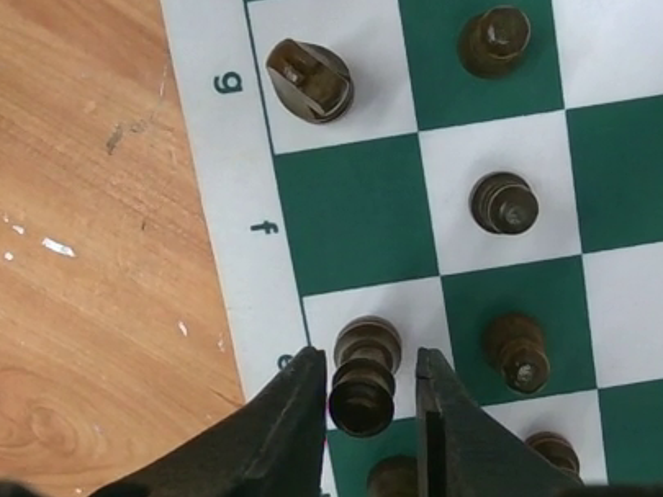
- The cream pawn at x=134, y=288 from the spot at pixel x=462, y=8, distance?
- not found
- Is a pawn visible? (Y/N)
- Y
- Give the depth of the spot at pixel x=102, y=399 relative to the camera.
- 0.197 m
